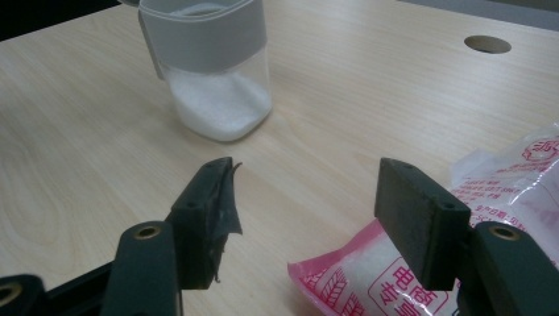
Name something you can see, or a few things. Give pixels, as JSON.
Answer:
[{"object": "bag", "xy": [501, 217]}]

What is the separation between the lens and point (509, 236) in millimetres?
64

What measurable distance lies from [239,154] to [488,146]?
19.9 centimetres

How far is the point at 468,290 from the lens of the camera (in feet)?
0.215

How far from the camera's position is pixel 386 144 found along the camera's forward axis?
23.4 centimetres

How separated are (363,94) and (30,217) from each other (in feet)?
0.958

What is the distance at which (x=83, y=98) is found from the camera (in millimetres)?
308

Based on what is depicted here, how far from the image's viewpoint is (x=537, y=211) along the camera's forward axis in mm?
124

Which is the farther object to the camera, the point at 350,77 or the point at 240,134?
the point at 350,77

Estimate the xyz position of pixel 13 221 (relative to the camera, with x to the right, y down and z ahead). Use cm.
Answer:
(-18.6, 4.5, 20.0)

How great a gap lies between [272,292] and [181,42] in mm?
162

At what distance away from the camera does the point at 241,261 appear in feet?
0.564

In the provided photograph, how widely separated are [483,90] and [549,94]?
5.6cm

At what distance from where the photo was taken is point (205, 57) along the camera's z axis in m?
0.187

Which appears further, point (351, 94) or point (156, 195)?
point (351, 94)

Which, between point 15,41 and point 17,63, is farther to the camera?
point 15,41

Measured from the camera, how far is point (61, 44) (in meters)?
0.408

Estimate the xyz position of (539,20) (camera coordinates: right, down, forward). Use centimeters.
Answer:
(120.6, -63.7, 132.2)
